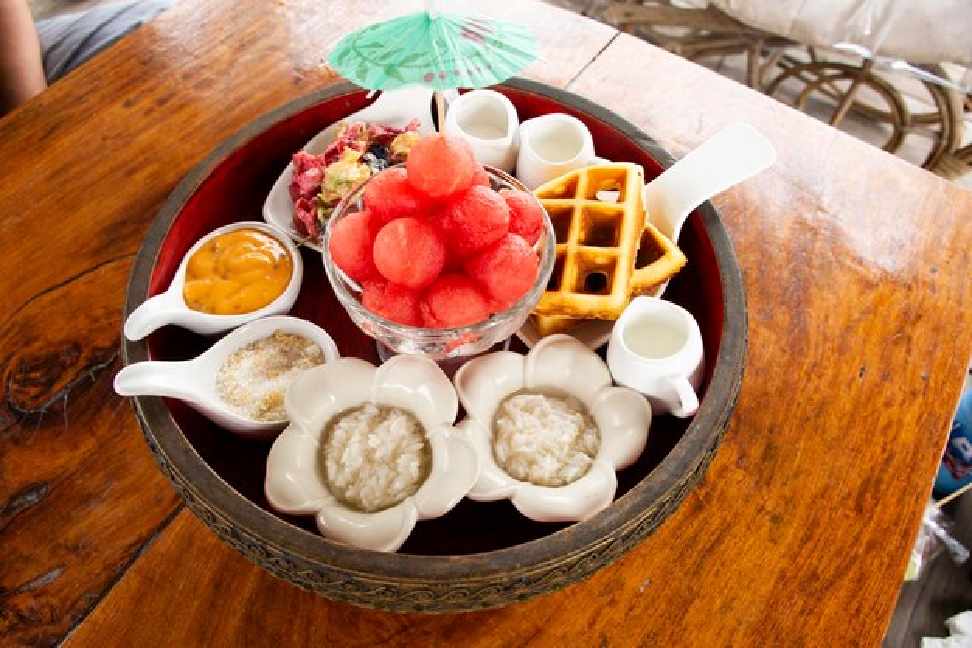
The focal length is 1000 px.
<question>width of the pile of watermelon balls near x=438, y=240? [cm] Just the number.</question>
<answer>12.0</answer>
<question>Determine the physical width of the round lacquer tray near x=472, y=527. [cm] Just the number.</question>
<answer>35.9</answer>
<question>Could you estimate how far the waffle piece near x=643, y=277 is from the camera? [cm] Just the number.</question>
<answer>63.7</answer>
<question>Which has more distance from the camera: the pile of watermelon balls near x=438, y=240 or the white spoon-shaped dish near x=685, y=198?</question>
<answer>white spoon-shaped dish</answer>
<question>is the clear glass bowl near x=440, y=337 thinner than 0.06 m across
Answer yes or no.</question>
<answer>No.</answer>
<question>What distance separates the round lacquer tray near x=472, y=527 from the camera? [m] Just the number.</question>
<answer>0.606</answer>
